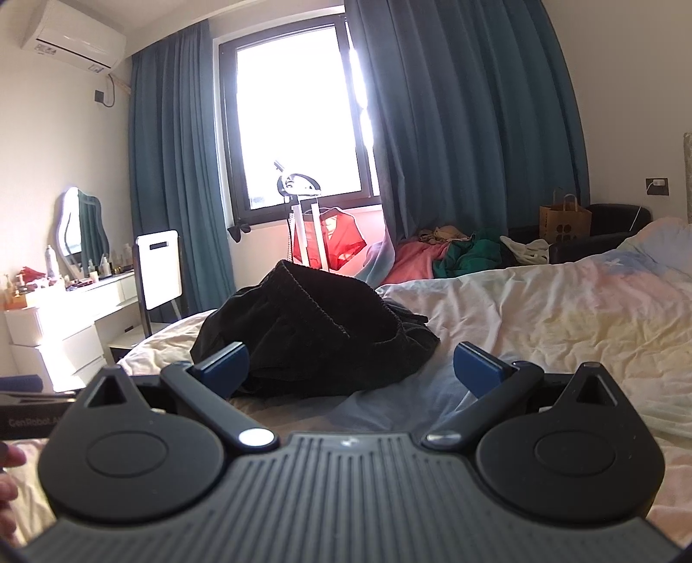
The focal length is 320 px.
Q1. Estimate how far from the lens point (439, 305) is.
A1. Depth: 0.70 meters.

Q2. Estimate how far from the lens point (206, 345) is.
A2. Depth: 0.51 meters.

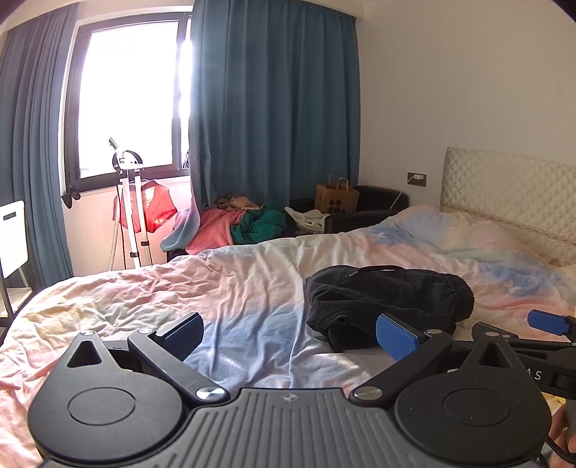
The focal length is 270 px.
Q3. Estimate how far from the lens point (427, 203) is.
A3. Depth: 1.64 meters.

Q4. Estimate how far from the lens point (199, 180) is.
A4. Depth: 1.59 meters.

